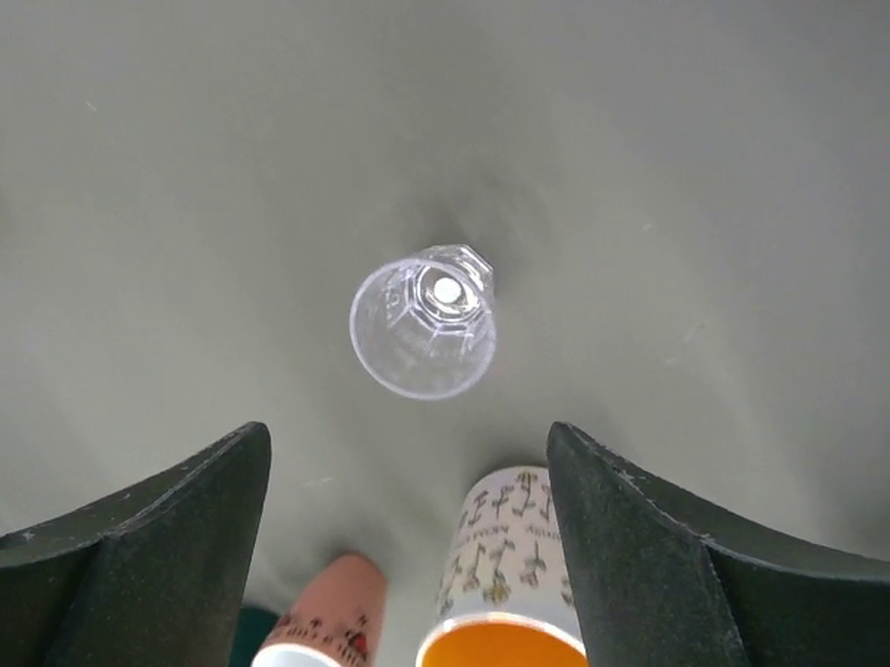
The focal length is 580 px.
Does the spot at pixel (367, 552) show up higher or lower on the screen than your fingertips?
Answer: lower
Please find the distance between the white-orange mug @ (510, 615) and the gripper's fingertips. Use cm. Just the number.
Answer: 12.8
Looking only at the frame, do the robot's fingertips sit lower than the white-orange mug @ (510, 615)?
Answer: no
